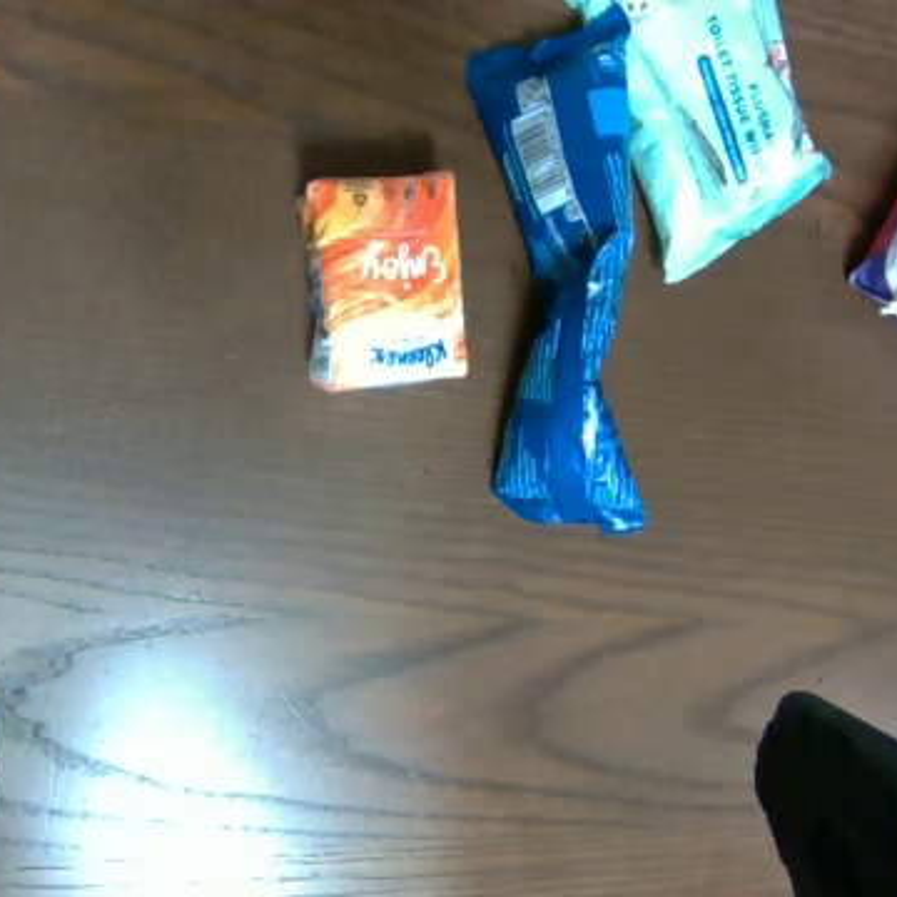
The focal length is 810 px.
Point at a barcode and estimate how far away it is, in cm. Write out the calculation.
Location: (539, 140)
Endpoints: (530, 114), (555, 210)
Size in the image = sqrt((555 - 530)^2 + (210 - 114)^2) = 99 px
Real size: about 3.5 cm
Depth = focal length * real size / size in the image = 810 * 3.5 / 99 = 28.6 cm
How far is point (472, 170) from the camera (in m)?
0.317
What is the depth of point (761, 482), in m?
0.370
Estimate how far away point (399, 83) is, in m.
0.306
